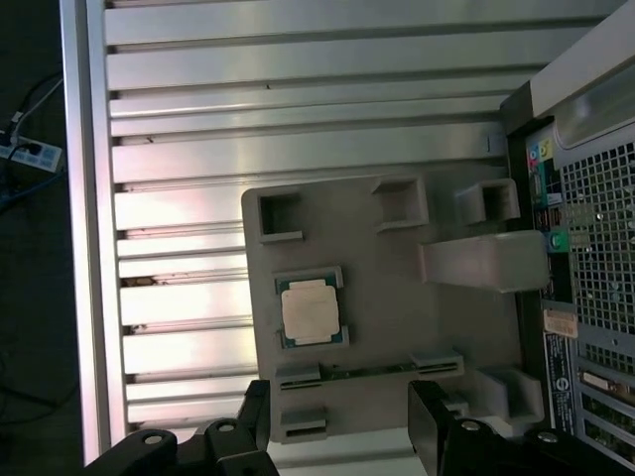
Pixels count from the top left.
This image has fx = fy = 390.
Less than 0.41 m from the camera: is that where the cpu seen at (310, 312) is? Yes
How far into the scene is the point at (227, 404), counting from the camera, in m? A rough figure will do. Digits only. 0.32
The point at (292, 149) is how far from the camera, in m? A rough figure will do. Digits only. 0.33
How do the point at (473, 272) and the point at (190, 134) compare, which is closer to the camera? point at (473, 272)
